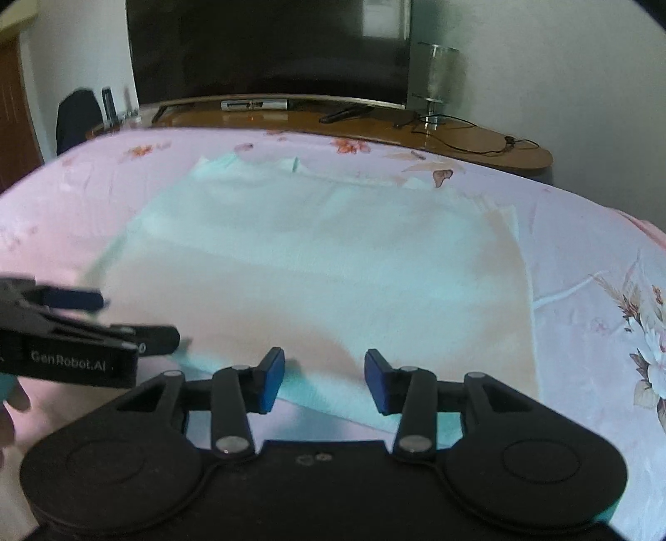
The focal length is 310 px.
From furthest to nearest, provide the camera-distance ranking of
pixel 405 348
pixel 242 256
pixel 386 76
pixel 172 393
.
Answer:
pixel 386 76 → pixel 242 256 → pixel 405 348 → pixel 172 393

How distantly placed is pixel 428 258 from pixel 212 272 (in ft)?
0.576

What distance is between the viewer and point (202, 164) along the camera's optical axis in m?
0.381

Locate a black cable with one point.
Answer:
(510, 141)

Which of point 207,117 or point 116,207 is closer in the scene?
point 116,207

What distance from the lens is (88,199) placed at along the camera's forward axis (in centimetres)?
34.9

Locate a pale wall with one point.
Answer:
[562, 75]

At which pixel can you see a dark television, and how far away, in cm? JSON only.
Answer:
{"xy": [267, 46], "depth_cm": 75.9}

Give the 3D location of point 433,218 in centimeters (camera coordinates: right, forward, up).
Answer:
(10.4, 29.3, 6.5)

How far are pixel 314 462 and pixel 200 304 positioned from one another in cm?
18.2

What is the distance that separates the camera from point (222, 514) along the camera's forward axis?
0.125 feet

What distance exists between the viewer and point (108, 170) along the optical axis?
1.372ft

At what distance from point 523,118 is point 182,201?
108.8cm

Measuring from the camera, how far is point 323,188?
332 mm

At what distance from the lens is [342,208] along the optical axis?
0.302 m

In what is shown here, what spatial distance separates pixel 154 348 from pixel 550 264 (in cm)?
34.2

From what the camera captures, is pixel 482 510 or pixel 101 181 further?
pixel 101 181

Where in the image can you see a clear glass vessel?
(437,79)

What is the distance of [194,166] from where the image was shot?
1.246 feet

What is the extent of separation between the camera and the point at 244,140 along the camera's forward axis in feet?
1.546

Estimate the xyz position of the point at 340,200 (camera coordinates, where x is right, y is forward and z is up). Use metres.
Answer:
(0.012, 0.313, 0.086)
